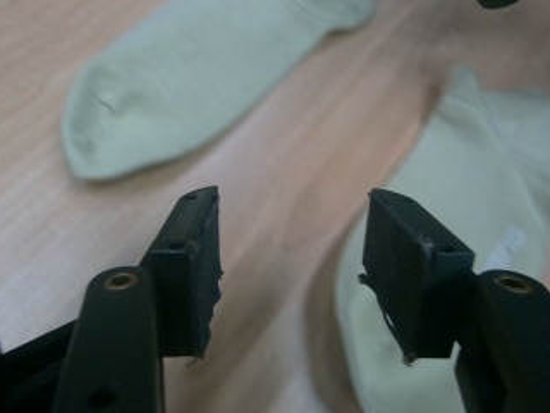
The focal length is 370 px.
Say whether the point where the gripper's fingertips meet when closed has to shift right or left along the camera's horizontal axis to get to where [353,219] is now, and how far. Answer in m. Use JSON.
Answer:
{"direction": "right", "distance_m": 0.029}

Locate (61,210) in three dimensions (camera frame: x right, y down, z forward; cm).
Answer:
(-8.5, 0.2, 14.5)

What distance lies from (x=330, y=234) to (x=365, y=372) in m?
0.06

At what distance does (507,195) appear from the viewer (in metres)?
0.18

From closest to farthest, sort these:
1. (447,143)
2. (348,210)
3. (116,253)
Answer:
(116,253) < (348,210) < (447,143)

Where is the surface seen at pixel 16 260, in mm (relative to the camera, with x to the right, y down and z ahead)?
(-97, 20, 135)

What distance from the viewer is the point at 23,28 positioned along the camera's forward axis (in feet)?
0.57

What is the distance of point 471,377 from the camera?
7.0cm

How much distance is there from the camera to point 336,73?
196 millimetres

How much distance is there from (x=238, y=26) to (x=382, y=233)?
15.3 centimetres

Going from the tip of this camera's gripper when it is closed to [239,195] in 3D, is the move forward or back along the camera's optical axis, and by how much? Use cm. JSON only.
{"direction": "forward", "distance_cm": 4.7}

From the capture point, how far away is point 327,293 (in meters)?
0.15

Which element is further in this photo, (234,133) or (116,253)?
(234,133)

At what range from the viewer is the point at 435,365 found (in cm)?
14.4

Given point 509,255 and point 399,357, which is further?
point 509,255

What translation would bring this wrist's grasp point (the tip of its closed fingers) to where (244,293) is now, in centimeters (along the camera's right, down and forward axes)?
(-1.7, 2.6, 3.2)

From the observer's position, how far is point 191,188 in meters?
0.16

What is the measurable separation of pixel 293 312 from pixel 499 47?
20.3 centimetres

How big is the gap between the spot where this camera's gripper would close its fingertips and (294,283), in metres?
0.04

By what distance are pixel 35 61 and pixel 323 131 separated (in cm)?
13.9

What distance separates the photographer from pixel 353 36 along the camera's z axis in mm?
208

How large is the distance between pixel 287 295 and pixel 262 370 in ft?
0.10

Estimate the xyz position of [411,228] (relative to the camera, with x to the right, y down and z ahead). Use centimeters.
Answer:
(3.0, 0.5, 8.3)

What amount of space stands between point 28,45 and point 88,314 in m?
0.17

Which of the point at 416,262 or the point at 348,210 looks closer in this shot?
the point at 416,262

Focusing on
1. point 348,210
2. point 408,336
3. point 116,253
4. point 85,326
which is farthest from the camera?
point 348,210

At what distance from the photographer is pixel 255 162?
6.61 inches
